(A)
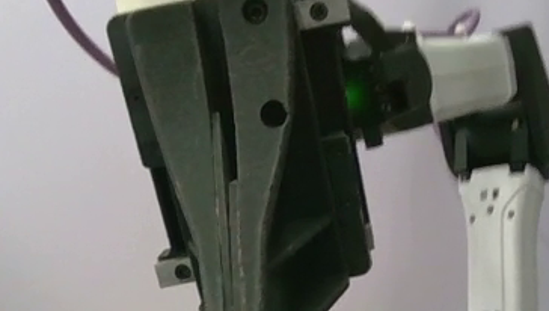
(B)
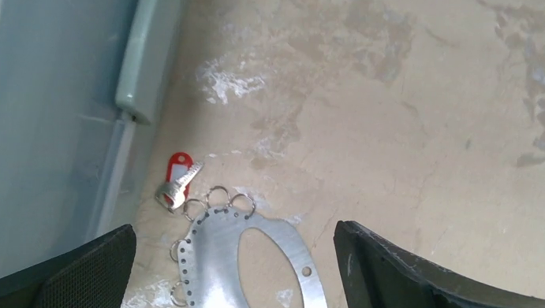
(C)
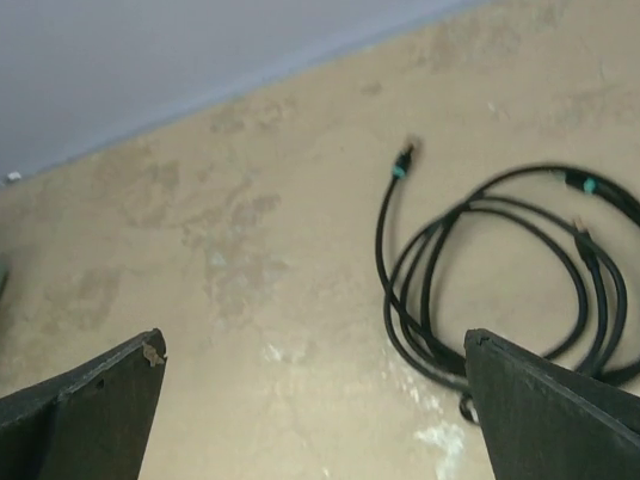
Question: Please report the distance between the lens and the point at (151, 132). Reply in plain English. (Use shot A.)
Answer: The point at (151, 132) sits 212 millimeters from the camera.

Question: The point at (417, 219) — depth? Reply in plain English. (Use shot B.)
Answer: The z-distance from the camera to the point at (417, 219) is 329 millimeters.

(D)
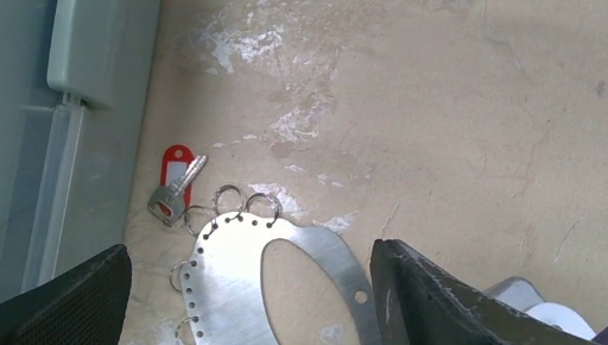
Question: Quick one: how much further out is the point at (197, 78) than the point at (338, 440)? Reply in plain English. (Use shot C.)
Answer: The offset in depth of the point at (197, 78) relative to the point at (338, 440) is 309 millimeters.

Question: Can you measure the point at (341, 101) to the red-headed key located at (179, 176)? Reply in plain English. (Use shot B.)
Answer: The distance from the point at (341, 101) to the red-headed key located at (179, 176) is 171 millimeters.

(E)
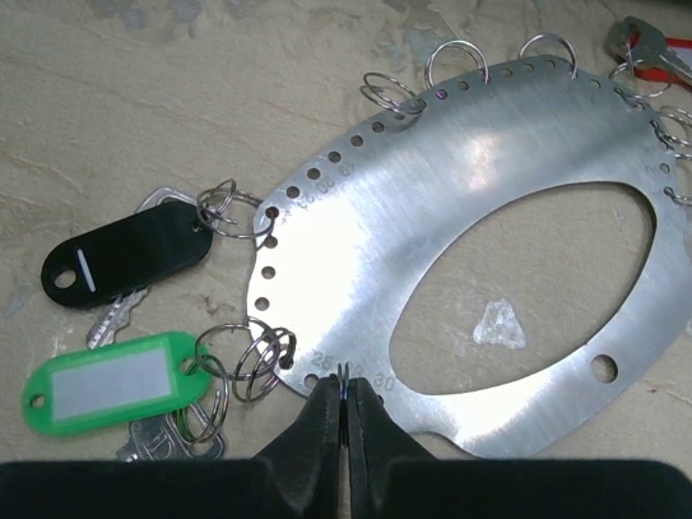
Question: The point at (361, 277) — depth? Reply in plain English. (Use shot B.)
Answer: Along the camera's viewing axis, the point at (361, 277) is 115 millimeters out.

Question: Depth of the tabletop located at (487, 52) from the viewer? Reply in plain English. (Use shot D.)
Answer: The tabletop located at (487, 52) has a depth from the camera of 340 millimeters.

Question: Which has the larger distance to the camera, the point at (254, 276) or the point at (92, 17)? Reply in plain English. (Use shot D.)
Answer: Of the two, the point at (254, 276) and the point at (92, 17), the farther is the point at (254, 276).

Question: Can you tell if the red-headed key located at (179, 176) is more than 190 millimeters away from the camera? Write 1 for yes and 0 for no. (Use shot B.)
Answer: 1

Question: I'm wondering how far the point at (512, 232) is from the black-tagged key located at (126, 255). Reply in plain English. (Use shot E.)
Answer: The distance from the black-tagged key located at (126, 255) to the point at (512, 232) is 123 millimeters.

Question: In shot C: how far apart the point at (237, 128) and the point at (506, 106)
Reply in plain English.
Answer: Straight-line distance, the point at (237, 128) to the point at (506, 106): 317 millimeters.

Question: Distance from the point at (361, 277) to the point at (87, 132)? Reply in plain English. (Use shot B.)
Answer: The segment joining the point at (87, 132) and the point at (361, 277) has a length of 151 millimeters.

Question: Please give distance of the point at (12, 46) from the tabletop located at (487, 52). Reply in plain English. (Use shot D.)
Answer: The 3D distance between the point at (12, 46) and the tabletop located at (487, 52) comes to 279 millimeters.

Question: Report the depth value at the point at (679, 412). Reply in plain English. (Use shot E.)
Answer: The camera depth at the point at (679, 412) is 174 millimeters.

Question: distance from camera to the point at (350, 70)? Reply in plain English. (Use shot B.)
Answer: The point at (350, 70) is at a depth of 342 millimeters.

